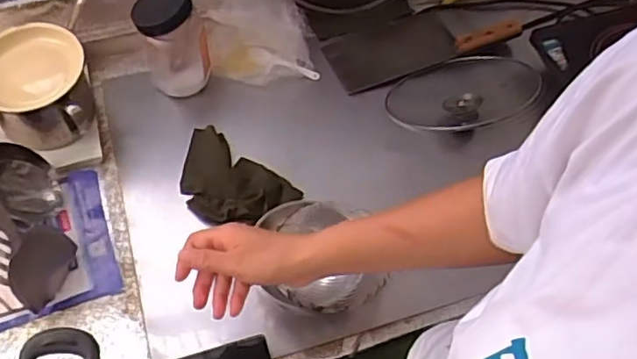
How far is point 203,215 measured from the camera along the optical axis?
0.81m

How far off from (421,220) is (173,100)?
55.3 centimetres

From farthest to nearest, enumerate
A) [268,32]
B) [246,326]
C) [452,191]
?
1. [268,32]
2. [246,326]
3. [452,191]

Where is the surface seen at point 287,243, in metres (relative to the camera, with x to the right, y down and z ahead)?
(-0.028, 0.058, 0.551)

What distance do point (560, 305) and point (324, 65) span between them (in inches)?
29.05

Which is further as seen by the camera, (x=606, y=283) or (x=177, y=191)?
(x=177, y=191)

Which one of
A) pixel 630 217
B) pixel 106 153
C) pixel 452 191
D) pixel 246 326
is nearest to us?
pixel 630 217

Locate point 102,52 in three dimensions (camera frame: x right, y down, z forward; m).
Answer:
(-0.351, -0.206, 0.978)

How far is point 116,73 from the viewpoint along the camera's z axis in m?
0.97

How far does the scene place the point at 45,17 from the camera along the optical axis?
914 mm

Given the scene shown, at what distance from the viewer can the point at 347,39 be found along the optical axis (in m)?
1.02

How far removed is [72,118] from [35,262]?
7.90 inches

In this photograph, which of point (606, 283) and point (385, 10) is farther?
point (385, 10)

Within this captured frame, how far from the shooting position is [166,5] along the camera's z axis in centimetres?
85.5

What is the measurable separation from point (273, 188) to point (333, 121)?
0.17m

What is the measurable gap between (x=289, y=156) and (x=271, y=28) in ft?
0.72

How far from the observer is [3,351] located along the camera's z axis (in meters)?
0.71

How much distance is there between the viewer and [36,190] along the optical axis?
737 mm

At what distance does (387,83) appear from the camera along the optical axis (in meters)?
0.97

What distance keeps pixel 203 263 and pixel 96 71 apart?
1.814ft

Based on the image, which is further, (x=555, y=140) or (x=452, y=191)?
(x=452, y=191)

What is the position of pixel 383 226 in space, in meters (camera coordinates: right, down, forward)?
(0.058, 0.043, 0.544)

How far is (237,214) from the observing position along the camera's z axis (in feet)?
2.62
